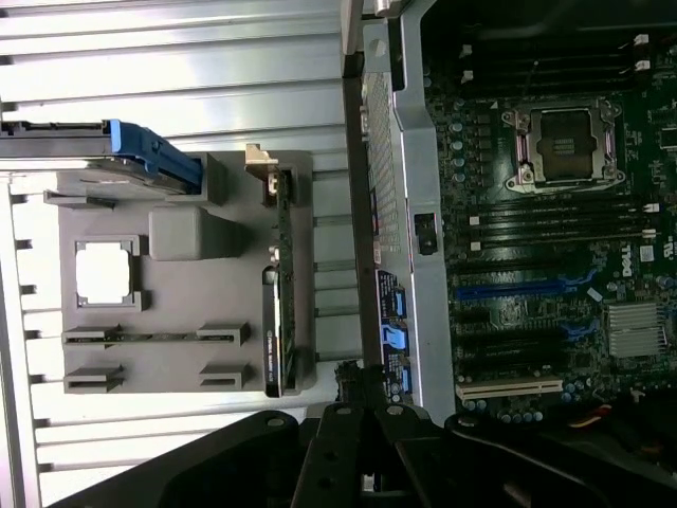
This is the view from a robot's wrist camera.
Measured from the camera, the spot at pixel (243,72) is 36.2 cm away.
The range from the camera to the spot at pixel (542,202) is 34.6 cm.
The spot at pixel (175,217) sits 21.9 cm from the camera.
distance from the spot at pixel (542,202) to the spot at pixel (243,72) is roughly 27.8 cm
The spot at pixel (637,343) appears at a camera distance of 34.2 cm.
Seen from the camera, the spot at pixel (341,149) lies at a depth of 36.4 cm.
